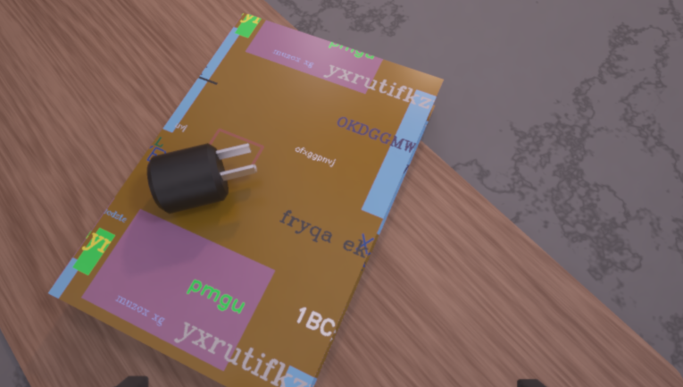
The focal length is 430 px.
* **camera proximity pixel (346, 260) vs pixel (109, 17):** pixel (346, 260)
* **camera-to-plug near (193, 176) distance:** 20.6 cm
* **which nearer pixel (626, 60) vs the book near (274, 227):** the book near (274, 227)
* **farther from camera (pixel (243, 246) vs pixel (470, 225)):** pixel (470, 225)
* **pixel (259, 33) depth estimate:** 28.0 cm
